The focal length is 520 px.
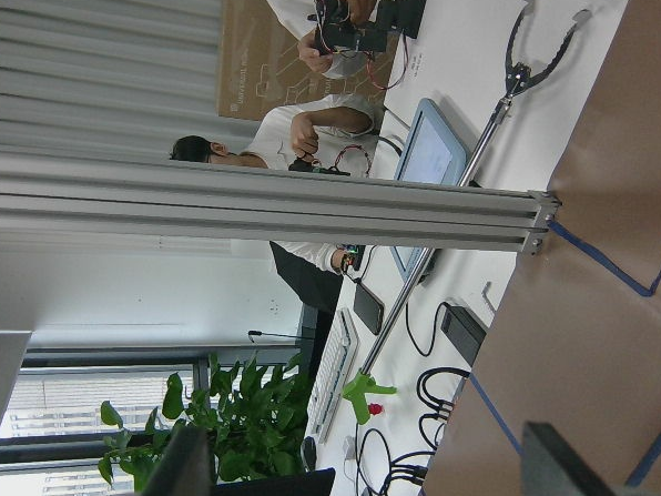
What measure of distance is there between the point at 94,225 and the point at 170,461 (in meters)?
0.352

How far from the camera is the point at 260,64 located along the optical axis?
8.901 feet

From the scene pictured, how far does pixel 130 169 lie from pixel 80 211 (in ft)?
0.179

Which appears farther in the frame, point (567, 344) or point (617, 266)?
point (567, 344)

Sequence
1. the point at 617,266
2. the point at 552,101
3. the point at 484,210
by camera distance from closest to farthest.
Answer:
the point at 617,266
the point at 484,210
the point at 552,101

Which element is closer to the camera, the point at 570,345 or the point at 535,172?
the point at 570,345

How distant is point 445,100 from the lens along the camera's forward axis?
3.046 feet

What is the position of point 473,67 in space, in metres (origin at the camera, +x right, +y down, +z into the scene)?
(0.233, -0.296, 0.847)

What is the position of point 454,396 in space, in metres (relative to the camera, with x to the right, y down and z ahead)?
(0.203, 0.244, 0.850)

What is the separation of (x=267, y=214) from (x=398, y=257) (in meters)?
0.589

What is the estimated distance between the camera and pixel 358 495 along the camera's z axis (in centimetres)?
121.5

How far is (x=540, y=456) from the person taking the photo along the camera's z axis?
13.1 centimetres

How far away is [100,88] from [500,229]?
3.094m

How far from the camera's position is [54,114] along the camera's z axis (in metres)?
3.061

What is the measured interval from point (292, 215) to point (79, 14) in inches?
119.23

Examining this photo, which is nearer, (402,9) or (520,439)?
(520,439)

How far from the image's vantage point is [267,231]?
47.1cm

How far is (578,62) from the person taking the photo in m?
0.630

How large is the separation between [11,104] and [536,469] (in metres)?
3.553

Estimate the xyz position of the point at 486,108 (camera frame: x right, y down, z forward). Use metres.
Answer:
(0.243, -0.218, 0.808)

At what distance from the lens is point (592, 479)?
0.113 metres

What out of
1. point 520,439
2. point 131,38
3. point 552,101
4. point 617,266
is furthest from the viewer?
point 131,38

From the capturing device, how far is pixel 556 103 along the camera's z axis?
663mm
